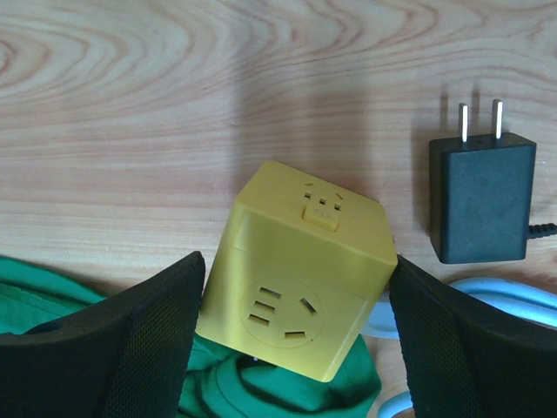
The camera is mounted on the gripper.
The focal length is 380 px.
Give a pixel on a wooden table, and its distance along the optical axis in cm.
(97, 114), 18 cm
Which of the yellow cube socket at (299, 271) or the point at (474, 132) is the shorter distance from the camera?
The yellow cube socket at (299, 271)
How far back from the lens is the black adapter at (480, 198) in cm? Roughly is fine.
14 cm
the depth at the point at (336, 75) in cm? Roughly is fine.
16 cm
